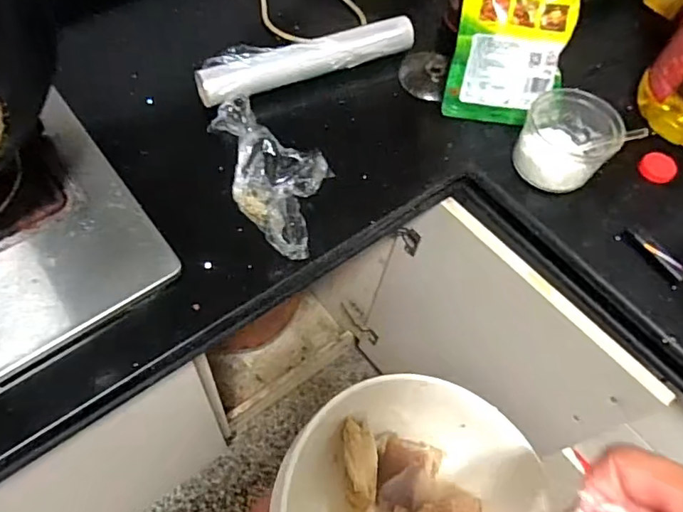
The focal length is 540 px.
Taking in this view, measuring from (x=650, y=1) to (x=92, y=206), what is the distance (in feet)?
2.73

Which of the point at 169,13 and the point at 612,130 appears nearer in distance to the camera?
the point at 612,130

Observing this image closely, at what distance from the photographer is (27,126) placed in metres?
0.61

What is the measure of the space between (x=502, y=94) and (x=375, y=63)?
0.587ft

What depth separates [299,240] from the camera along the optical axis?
1.942ft

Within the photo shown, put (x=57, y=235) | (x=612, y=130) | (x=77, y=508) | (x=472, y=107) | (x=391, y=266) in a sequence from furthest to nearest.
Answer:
(x=77, y=508) → (x=391, y=266) → (x=472, y=107) → (x=612, y=130) → (x=57, y=235)

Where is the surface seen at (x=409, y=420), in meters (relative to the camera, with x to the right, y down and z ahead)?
(0.047, 0.116, 0.385)

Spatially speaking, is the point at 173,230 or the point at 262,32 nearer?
the point at 173,230

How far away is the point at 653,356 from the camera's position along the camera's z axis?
0.62m

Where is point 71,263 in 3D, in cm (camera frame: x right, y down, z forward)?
(-28.1, 0.8, 54.5)

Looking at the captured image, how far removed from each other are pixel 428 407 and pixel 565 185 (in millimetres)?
389

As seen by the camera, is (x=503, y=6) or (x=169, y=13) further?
(x=169, y=13)

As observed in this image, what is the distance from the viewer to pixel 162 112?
0.67m

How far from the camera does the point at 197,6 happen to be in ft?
2.54

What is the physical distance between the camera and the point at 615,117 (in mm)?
632

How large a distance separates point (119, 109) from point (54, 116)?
7.6 cm

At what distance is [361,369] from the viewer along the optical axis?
4.321ft

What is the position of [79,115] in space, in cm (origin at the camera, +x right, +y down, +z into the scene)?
(-32.0, -17.2, 64.0)

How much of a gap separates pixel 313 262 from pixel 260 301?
72 millimetres

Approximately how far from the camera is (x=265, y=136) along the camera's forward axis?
0.65m

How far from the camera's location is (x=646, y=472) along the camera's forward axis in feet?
0.83

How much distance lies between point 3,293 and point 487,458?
476 millimetres

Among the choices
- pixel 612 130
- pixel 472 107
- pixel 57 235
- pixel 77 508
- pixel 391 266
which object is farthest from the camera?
pixel 77 508
